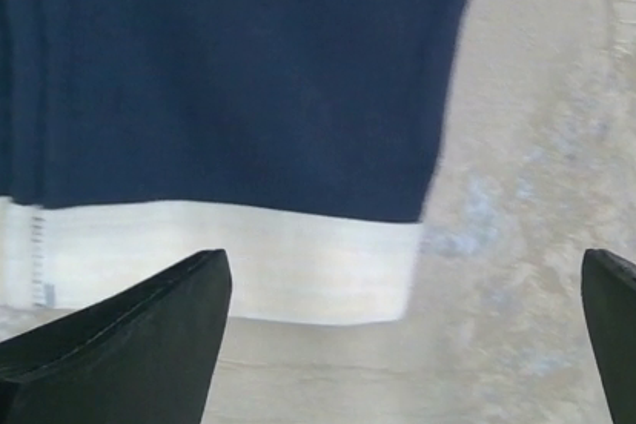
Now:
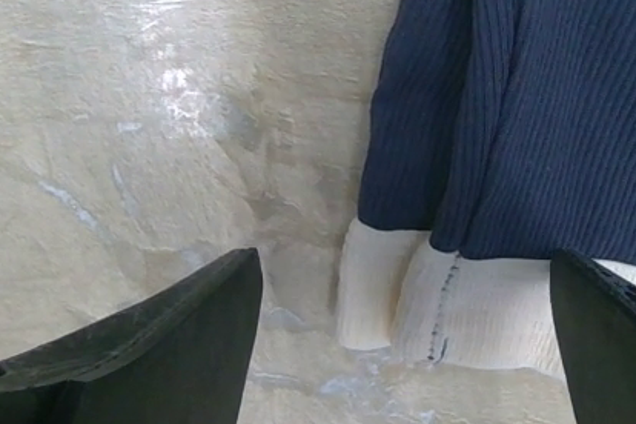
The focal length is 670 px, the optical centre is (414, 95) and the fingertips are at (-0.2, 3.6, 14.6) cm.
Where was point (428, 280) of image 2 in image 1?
[17, 234]
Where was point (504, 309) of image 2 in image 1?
[95, 250]
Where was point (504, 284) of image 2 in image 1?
[91, 228]
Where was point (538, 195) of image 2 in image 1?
[97, 152]
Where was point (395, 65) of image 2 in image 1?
out of view
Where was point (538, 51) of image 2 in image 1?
[66, 35]
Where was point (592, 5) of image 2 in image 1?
[113, 2]
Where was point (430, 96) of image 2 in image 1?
out of view
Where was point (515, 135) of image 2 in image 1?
[62, 104]
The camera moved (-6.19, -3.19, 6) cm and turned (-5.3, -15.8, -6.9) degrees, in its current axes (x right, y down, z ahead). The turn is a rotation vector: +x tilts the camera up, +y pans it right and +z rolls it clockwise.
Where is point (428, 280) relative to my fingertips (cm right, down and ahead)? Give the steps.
In image 1: (17, 234)
Lens distortion: small
Corrected for the turn = (17, 234) rotated by (5.3, 15.8, 6.9) degrees = (231, 126)
Shift in x = 231 - 428 = -197 px
Pixels from centre = 231 - 414 = -183 px
Depth = (focal length * move right - pixels from centre * move ahead) / shift = (670 * (-6.19) - (-183) * 6) / (-197) = (-4147.3 - (-1098)) / (-197) = -3049.3 / (-197) = 15.5 cm
Right of the camera = (x - centre x) * depth / focal length = (428 - 414) * 15.5 / 670 = 0.3 cm
Down from the camera = (y - centre y) * depth / focal length = (280 - 95) * 15.5 / 670 = 4.3 cm
Offset = (right, down, depth) - fingertips = (0.3, 4.3, 15.5) - (-0.2, 3.6, 14.6) = (0.5, 0.7, 0.9) cm
Is that point where the fingertips would close? maybe
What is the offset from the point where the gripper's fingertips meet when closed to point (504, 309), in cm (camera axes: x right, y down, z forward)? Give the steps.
In image 1: (95, 250)
Lens distortion: small
Corrected for the turn = (95, 250) rotated by (5.3, 15.8, 6.9) degrees = (292, 150)
Shift in x = 292 - 504 = -212 px
Pixels from centre = 292 - 414 = -122 px
Depth = (focal length * move right - pixels from centre * move ahead) / shift = (670 * (-6.19) - (-122) * 6) / (-212) = (-4147.3 - (-732)) / (-212) = -3415.3 / (-212) = 16.1 cm
Right of the camera = (x - centre x) * depth / focal length = (504 - 414) * 16.1 / 670 = 2.2 cm
Down from the camera = (y - centre y) * depth / focal length = (309 - 95) * 16.1 / 670 = 5.1 cm
Offset = (right, down, depth) - fingertips = (2.2, 5.1, 16.1) - (-0.2, 3.6, 14.6) = (2.4, 1.5, 1.5) cm
Is that point where the fingertips would close? no
